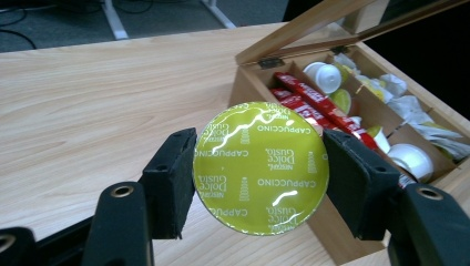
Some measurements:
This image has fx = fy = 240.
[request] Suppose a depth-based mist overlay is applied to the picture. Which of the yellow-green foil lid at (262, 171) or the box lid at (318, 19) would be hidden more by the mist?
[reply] the box lid
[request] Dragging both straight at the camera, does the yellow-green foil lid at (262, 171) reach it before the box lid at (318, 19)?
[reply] yes
